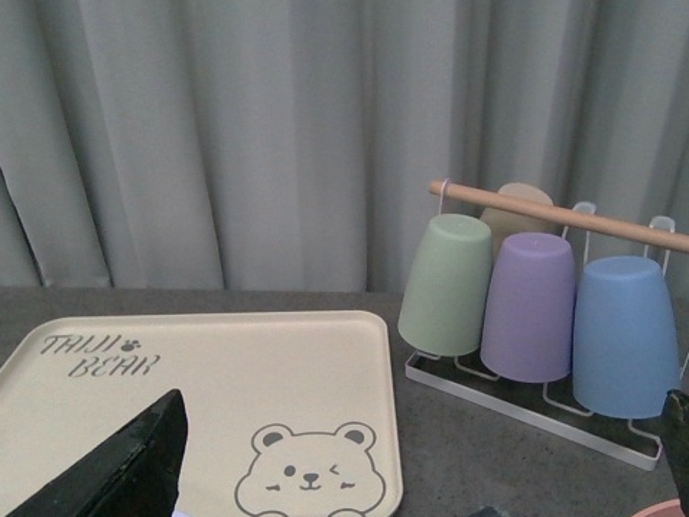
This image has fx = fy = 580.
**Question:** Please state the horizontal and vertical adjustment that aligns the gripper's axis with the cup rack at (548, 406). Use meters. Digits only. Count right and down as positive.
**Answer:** (0.154, 0.288)

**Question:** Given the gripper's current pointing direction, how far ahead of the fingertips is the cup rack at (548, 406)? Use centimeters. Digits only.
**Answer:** 30.9

